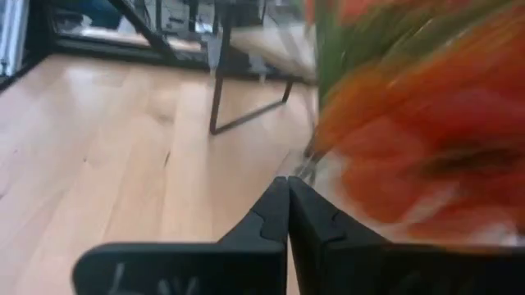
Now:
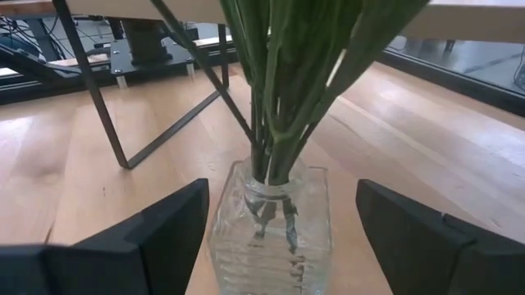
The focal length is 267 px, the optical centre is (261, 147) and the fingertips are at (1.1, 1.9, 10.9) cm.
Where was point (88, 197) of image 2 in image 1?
[189, 143]
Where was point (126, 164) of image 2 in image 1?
[214, 130]
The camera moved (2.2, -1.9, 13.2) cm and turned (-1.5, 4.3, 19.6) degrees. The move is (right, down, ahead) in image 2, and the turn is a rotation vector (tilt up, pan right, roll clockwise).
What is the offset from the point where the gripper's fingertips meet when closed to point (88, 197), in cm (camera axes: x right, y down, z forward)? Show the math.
In image 1: (189, 143)
Lens distortion: small
With the camera's turn undone = (189, 143) rotated by (1.5, -4.3, -19.6) degrees = (169, 164)
Disparity in x = 169 - 88 = 81 px
Pixels from centre = 169 - 261 = -92 px
Depth = (focal length × move right - pixels from centre × move ahead) / disparity = (267 × 2.2 - (-92) × 13.2) / 81 = (587.4 - (-1214.4)) / 81 = 1801.8 / 81 = 22.2 cm
Right of the camera ≈ -14.6 cm
Down from the camera ≈ 4.3 cm
Offset = (right, down, depth) - fingertips = (-14.6, 4.3, 22.2) - (1.1, 1.9, 10.9) = (-15.7, 2.4, 11.3) cm
If I closed now, would that point be between the fingertips? no
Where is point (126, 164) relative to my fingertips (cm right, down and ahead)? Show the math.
In image 1: (214, 130)
Lens distortion: small
With the camera's turn undone = (214, 130) rotated by (1.5, -4.3, -19.6) degrees = (189, 143)
Disparity in x = 189 - 126 = 63 px
Pixels from centre = 189 - 261 = -72 px
Depth = (focal length × move right - pixels from centre × move ahead) / disparity = (267 × 2.2 - (-72) × 13.2) / 63 = (587.4 - (-950.4)) / 63 = 1537.8 / 63 = 24.4 cm
Right of the camera = (x - centre x) × depth / focal length = (126 - 261) × 24.4 / 267 = -12.3 cm
Down from the camera = (y - centre y) × depth / focal length = (164 - 147) × 24.4 / 267 = 1.6 cm
Offset = (right, down, depth) - fingertips = (-12.3, 1.6, 24.4) - (1.1, 1.9, 10.9) = (-13.4, -0.3, 13.5) cm
If I closed now, would that point be between the fingertips? no
